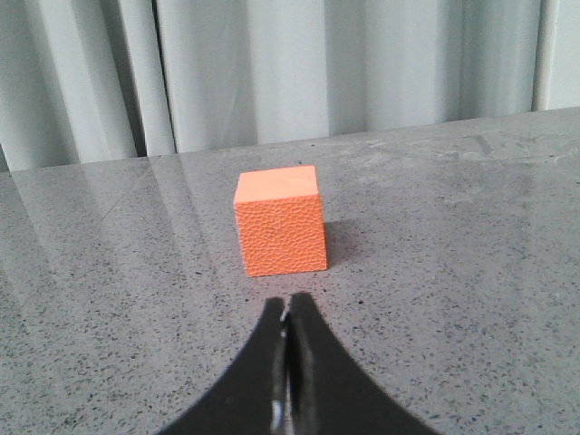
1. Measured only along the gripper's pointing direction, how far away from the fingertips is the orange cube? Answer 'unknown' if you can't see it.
approx. 18 cm
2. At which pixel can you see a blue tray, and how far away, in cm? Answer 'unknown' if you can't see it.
unknown
